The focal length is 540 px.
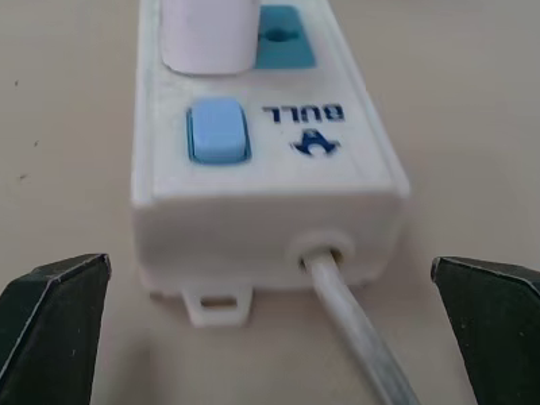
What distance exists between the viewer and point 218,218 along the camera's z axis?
10.2cm

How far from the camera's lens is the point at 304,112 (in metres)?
0.118

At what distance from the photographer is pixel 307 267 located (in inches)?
4.48

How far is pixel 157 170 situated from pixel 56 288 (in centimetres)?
3.6

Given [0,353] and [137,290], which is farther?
[137,290]

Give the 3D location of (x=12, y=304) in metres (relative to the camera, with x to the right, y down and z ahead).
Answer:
(-0.034, 0.013, 0.067)

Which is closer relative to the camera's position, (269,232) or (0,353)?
(0,353)

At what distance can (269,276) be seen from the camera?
0.115 metres

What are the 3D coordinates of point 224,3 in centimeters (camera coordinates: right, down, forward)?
(-1.0, -4.3, 11.5)

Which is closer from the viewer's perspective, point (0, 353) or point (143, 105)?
point (0, 353)

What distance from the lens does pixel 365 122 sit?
11.9 cm

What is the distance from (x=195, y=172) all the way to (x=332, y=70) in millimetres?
49

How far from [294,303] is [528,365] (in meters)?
0.058

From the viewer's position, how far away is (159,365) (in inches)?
4.39

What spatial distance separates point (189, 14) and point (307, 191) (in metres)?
0.048

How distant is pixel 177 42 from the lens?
121 mm

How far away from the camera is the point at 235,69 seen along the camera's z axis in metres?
0.126

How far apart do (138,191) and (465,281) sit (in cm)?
6.1

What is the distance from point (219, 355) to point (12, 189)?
7.3 cm

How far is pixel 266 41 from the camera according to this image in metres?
0.137

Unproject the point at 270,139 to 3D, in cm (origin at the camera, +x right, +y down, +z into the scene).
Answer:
(0.0, -1.3, 11.1)
